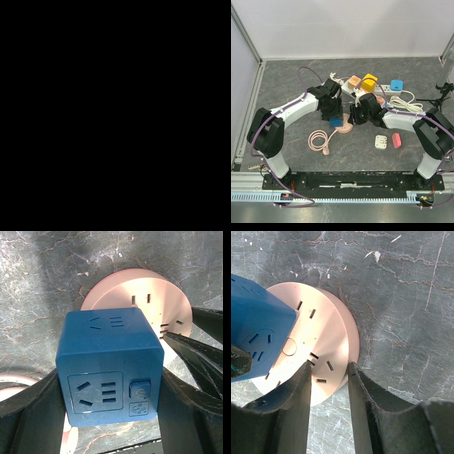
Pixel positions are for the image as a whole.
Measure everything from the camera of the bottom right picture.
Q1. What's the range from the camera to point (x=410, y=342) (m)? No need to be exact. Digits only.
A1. 0.16

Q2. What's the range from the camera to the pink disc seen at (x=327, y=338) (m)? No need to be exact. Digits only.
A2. 0.14

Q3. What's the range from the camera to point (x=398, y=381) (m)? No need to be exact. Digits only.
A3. 0.16

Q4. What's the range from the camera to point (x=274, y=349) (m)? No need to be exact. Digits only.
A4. 0.14

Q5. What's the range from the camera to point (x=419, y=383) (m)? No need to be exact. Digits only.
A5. 0.16

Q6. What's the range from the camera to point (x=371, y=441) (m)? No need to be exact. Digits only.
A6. 0.06

